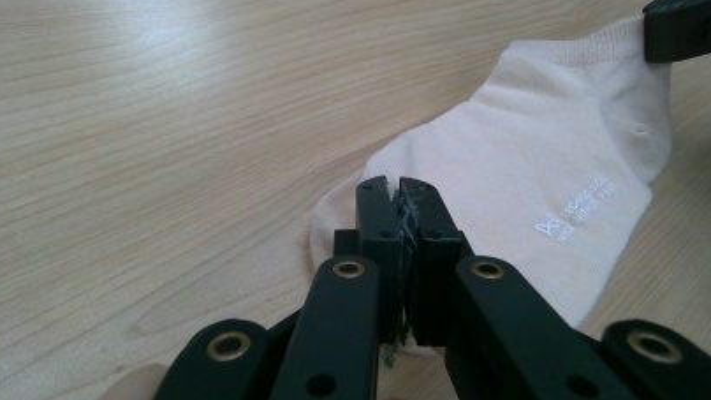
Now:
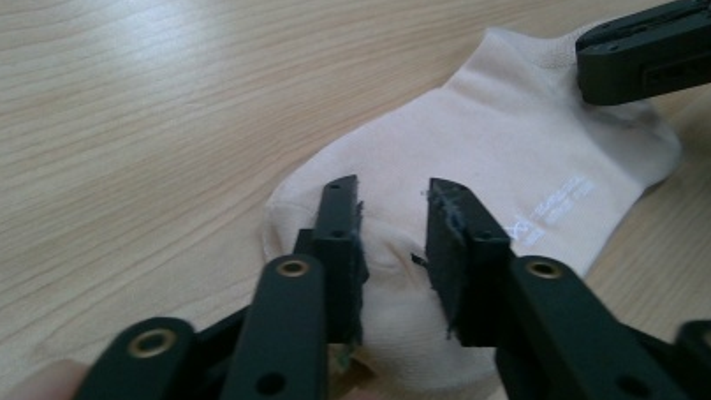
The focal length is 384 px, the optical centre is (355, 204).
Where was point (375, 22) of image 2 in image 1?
[392, 57]
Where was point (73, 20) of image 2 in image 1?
[139, 55]
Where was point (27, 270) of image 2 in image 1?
[119, 266]
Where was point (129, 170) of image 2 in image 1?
[192, 185]
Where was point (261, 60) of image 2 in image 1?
[296, 92]
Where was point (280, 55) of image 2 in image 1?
[312, 87]
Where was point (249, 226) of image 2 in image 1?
[291, 235]
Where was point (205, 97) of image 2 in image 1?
[250, 124]
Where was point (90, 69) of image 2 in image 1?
[156, 99]
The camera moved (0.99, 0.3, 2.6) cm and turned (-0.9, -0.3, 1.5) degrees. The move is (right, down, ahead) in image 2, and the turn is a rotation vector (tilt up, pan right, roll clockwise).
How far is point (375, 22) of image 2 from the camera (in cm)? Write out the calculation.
Match in image 1: (392, 57)
Lens distortion: small
With the camera's turn undone = (392, 57) rotated by (0.9, 0.3, -1.5) degrees = (390, 49)
Shift in y = 49 - 22 = 27 px
Pixels from centre = 49 - 204 = -155 px
Depth = (focal length * move down - pixels from centre * move ahead) / shift = (384 * 0.3 - (-155) * 2.6) / 27 = (115.2 - (-403)) / 27 = 518.2 / 27 = 19.2 cm
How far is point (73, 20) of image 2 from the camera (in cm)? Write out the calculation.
Match in image 1: (139, 55)
Lens distortion: small
With the camera's turn undone = (139, 55) rotated by (0.9, 0.3, -1.5) degrees = (136, 54)
Shift in x = 136 - 73 = 63 px
Pixels from centre = 136 - 355 = -219 px
Depth = (focal length * move right - pixels from centre * move ahead) / shift = (384 * 0.99 - (-219) * 2.6) / 63 = (380.16 - (-569.4)) / 63 = 949.56 / 63 = 15.1 cm
